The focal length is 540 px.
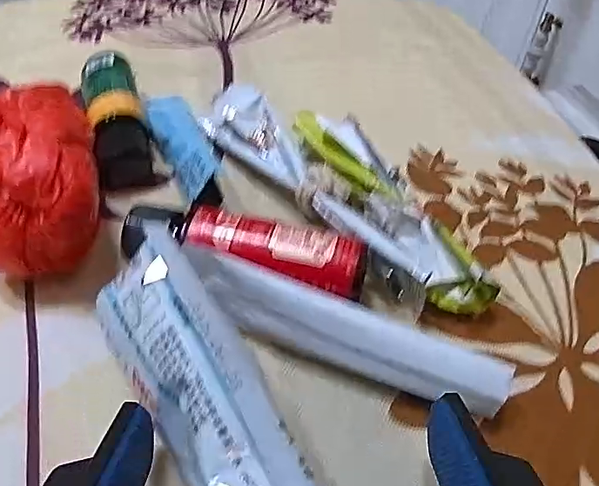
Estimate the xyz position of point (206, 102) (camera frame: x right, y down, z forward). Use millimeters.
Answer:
(-41, -63, 230)

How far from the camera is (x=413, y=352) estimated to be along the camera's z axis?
131 millimetres

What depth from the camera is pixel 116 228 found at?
0.563 ft

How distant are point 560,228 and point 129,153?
0.169 meters

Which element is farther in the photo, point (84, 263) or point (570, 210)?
point (570, 210)

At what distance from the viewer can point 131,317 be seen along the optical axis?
121mm

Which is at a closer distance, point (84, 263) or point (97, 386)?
point (97, 386)

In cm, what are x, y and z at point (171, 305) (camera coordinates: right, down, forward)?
(-2.8, 1.4, 11.4)

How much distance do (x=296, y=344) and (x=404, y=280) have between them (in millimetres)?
38

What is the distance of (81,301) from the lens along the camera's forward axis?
150mm

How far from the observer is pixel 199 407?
0.106m

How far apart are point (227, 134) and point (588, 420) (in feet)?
0.528

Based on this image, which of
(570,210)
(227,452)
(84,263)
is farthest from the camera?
(570,210)

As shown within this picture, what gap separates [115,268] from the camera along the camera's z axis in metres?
0.161

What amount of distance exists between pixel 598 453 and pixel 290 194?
137 mm

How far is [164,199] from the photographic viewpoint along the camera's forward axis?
18.4 cm

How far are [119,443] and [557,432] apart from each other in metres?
0.122

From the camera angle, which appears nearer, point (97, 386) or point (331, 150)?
point (97, 386)

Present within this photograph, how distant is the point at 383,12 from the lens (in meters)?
0.330

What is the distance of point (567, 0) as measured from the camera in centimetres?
56.7

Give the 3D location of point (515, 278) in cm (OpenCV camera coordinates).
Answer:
(7.7, 1.2, 17.9)

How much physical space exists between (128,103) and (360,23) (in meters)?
0.180

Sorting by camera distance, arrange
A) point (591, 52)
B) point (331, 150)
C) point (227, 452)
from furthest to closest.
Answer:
point (591, 52), point (331, 150), point (227, 452)
